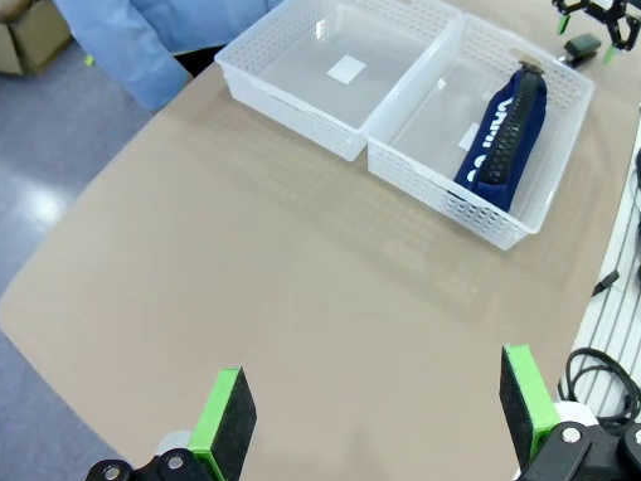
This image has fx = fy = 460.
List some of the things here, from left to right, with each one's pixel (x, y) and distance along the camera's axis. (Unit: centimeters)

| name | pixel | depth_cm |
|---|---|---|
| white plastic basket | [416, 147] | 56.5 |
| navy blue pencil case | [493, 168] | 46.6 |

